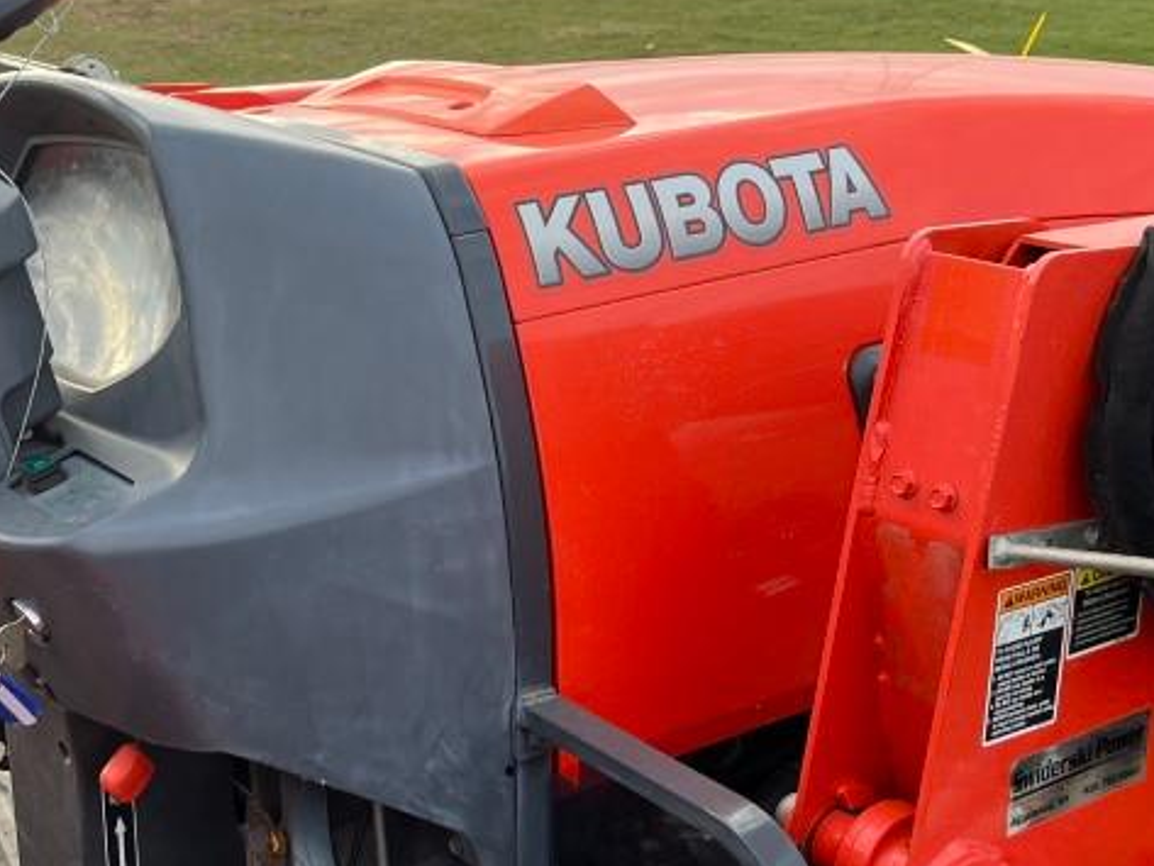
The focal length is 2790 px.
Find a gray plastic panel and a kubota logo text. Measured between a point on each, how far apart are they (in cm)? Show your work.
Gray plastic panel: pixel (235, 464), depth ≈ 186.0 cm
Kubota logo text: pixel (696, 213), depth ≈ 199.8 cm
Offset in the image plane ≈ 37.7 cm
Depth offset = 199.8 - 186.0 = 13.8 cm
Distance = sqrt(offset in the image plane^2 + depth offset^2) = sqrt(37.7^2 + 13.8^2) = 40.1 cm
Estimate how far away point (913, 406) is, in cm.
182.5
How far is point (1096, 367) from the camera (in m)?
1.79
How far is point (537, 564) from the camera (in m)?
1.92
